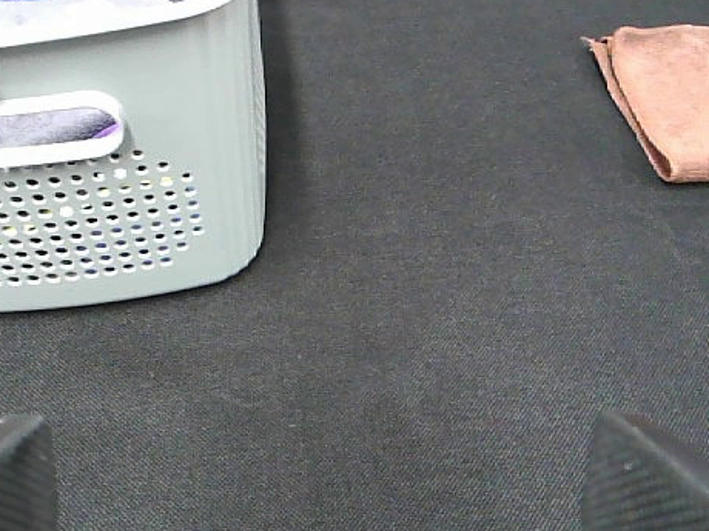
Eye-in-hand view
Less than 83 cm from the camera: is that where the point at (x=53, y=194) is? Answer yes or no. yes
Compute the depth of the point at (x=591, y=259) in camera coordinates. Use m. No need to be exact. Around 0.45 m.
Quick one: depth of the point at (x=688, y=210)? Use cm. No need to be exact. Roughly 48 cm from the viewpoint.
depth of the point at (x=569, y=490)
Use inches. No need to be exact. Looks like 14 in.
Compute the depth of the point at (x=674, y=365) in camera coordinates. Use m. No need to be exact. Around 0.41 m.
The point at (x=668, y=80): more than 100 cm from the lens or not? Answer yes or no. no
